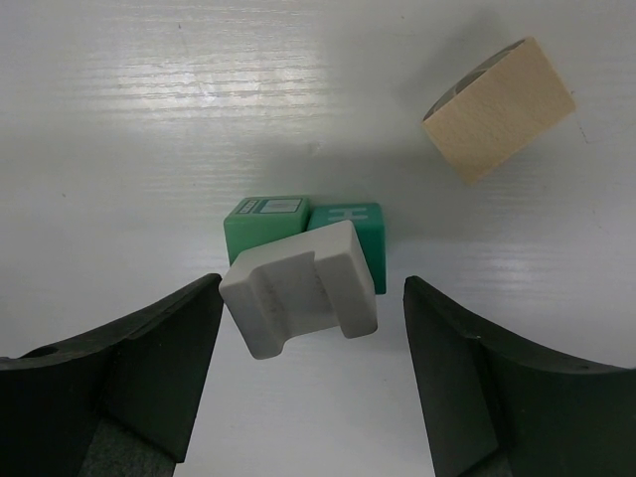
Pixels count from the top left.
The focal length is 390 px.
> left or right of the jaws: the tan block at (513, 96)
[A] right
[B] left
[A] right
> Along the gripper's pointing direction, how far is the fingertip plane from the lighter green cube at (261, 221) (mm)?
16mm
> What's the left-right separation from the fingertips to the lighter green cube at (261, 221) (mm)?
18mm to the left
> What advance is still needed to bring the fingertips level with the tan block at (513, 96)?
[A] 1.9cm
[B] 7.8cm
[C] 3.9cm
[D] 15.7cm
[C] 3.9cm
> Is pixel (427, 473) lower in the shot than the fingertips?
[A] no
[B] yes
[B] yes
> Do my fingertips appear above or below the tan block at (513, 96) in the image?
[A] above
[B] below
[B] below
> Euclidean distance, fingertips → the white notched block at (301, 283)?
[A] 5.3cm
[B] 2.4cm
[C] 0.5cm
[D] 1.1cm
[B] 2.4cm
